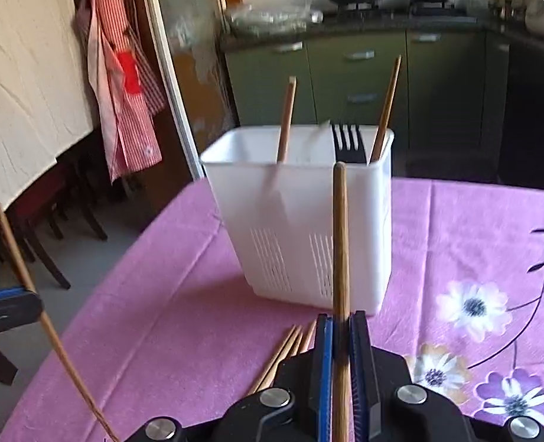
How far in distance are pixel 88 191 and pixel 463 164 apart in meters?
2.255

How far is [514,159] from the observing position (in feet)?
4.248

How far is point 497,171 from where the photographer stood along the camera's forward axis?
153.2 centimetres

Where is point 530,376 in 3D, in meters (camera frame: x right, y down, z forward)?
(0.204, 0.126, 0.218)

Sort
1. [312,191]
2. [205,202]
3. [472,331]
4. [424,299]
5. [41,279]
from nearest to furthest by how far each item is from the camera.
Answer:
[312,191] < [472,331] < [424,299] < [205,202] < [41,279]

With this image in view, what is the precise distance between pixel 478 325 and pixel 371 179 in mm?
173

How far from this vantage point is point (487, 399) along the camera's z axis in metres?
0.218

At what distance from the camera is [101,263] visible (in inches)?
69.29

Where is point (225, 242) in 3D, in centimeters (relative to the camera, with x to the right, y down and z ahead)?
(-5.8, 2.7, 45.7)

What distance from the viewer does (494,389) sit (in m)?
0.223

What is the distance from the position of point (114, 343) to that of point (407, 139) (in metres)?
1.774

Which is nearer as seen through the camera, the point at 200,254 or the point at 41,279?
the point at 200,254

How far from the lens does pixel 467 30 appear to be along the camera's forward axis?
136.8cm

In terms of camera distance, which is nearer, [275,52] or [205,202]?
[205,202]

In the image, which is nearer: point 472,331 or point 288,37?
point 472,331

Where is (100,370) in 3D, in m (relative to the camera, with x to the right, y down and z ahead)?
(-0.186, 0.151, 0.330)

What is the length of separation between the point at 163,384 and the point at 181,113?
112.3 cm

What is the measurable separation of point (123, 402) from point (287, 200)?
0.243 m

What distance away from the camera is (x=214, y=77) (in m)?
1.613

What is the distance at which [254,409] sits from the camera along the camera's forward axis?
0.076 metres

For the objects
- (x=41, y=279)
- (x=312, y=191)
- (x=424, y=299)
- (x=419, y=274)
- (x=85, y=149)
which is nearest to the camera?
(x=312, y=191)

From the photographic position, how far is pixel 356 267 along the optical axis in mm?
280

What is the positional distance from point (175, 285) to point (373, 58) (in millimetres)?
1539
